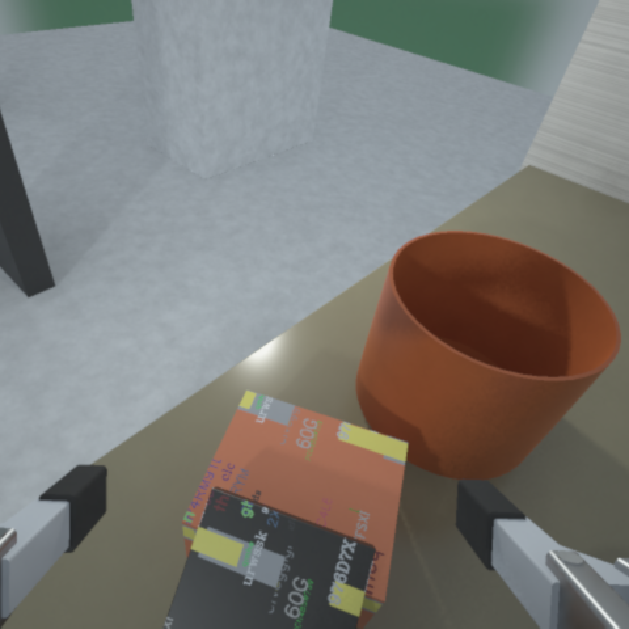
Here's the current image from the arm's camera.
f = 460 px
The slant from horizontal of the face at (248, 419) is 0 degrees.
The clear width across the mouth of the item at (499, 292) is 15.8 centimetres.
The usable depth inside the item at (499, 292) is 12.6 centimetres.
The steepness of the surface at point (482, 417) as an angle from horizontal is 90 degrees.
